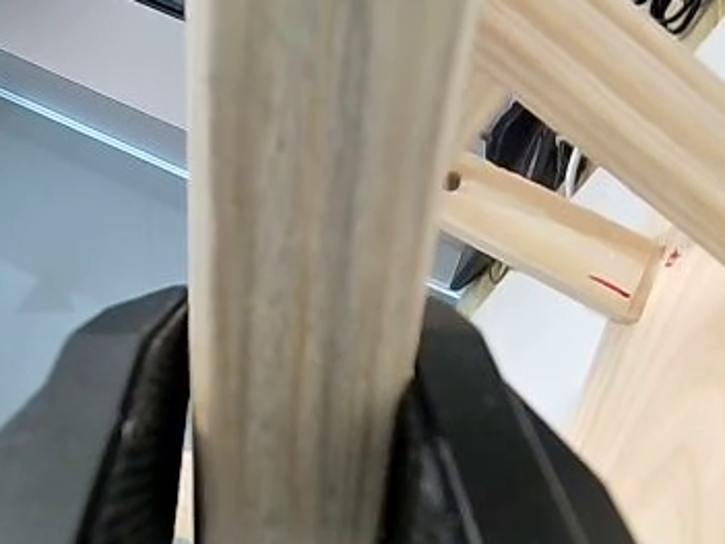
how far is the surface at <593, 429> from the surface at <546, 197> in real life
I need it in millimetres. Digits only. 104
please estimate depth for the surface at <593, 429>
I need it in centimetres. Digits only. 27.8
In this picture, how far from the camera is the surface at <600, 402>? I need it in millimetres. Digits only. 285
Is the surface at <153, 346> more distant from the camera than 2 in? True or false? true
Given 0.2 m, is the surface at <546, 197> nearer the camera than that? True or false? false
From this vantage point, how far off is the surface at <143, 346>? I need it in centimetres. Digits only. 7.1
